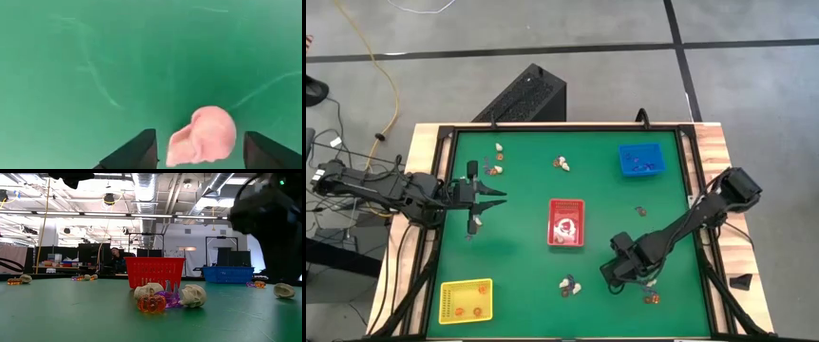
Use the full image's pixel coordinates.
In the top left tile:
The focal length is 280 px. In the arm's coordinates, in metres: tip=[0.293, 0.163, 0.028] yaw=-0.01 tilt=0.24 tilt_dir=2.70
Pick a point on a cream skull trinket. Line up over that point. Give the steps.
Cream skull trinket: at (200, 138)
Where the gripper would land: (205, 136)
Gap right in the image ≈ -0.002 m
Gap up in the image ≈ -0.001 m
Image right, in the arm's axes = (cos(yaw), sin(yaw)) = (cos(-0.01), sin(-0.01)) = (1.000, -0.010)
Image up, in the arm's axes = (-sin(yaw), cos(yaw)) = (0.010, 1.000)
Move = gap right * image right + gap up * image up = -0.002 * (1.000, -0.010) + (-0.001) * (0.010, 1.000) = (-0.002, -0.001) m
New position = tip + move = (0.293, 0.163) + (-0.002, -0.001) = (0.291, 0.162) m
Length of the move = sqrt((-0.002)^2 + (-0.001)^2) = 0.002 m
Lined up before moving (within 0.02 m)? 0.002 < 0.02, so yes
